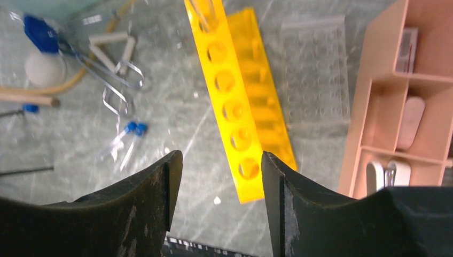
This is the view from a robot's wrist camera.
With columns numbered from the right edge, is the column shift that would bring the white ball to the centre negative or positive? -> negative
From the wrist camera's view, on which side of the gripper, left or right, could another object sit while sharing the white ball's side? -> left
